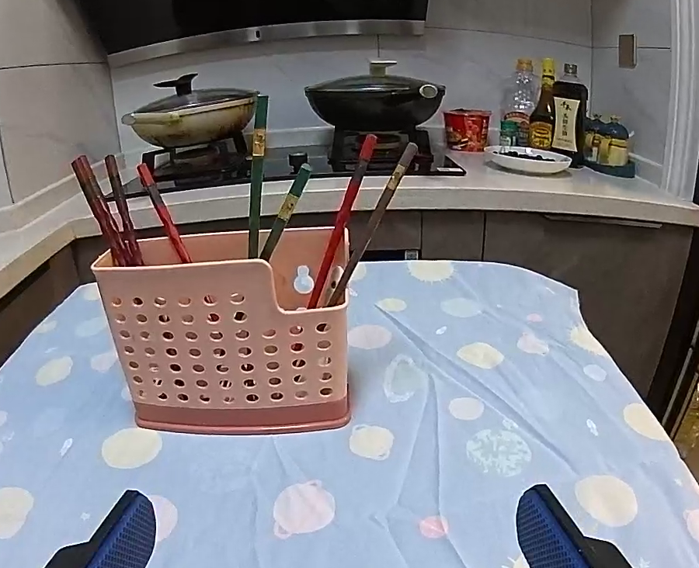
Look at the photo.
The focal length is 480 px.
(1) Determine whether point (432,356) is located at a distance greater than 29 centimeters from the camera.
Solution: Yep.
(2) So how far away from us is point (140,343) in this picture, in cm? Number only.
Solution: 33.8
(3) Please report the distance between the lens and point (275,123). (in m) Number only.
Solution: 1.349
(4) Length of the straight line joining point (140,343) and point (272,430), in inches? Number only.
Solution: 4.9
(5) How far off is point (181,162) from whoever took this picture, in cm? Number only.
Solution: 109.2
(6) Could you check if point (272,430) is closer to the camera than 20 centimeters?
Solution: Nope.
